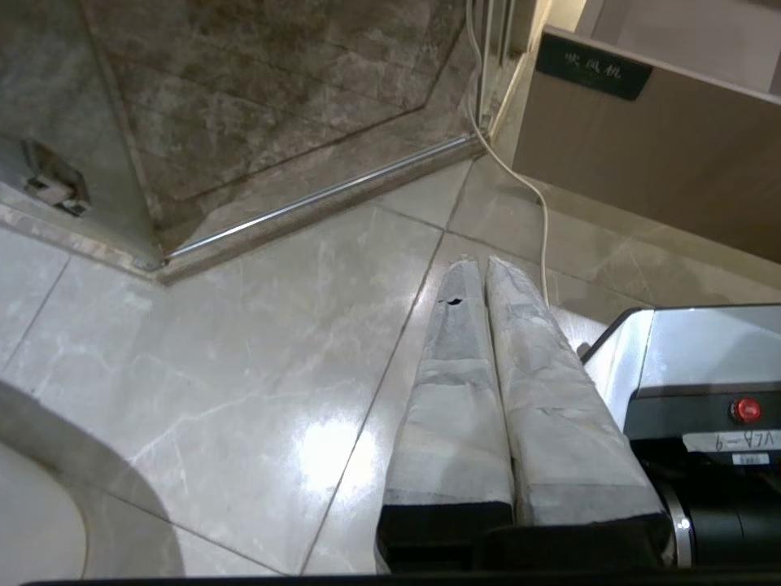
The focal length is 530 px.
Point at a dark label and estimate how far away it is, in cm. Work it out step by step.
Location: (570, 62)
Endpoints: (538, 50), (644, 85)
Apparent size = √((644 − 538)² + (85 − 50)²) = 112 px
True size ≈ 9.8 cm
Depth = focal length × true size / apparent size = 530 × 9.8 / 112 = 46.4 cm
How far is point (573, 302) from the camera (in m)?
0.84
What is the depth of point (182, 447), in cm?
77.2
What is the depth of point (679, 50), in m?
0.67
